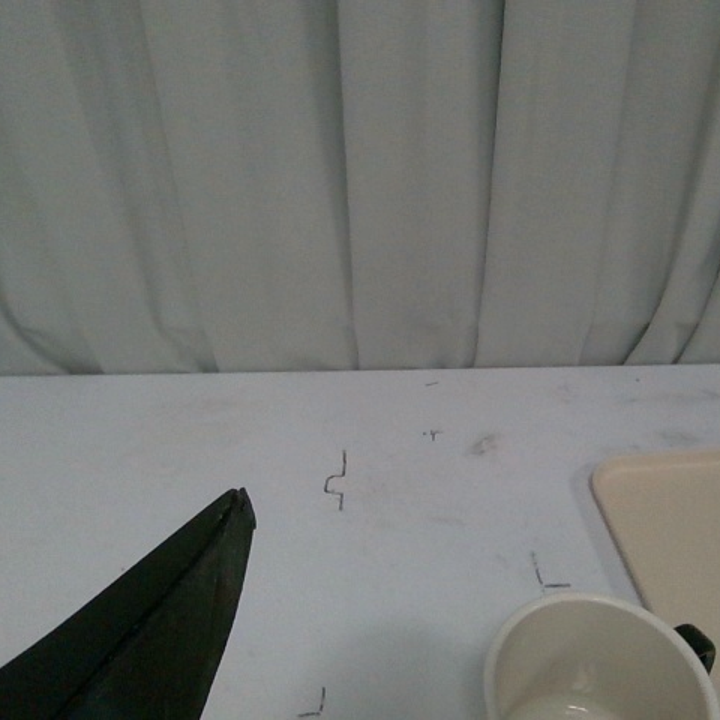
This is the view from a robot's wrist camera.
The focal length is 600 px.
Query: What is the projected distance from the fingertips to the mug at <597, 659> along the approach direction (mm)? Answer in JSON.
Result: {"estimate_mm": 109}
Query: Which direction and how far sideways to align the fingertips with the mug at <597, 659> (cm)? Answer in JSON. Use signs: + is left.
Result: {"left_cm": -7.6}
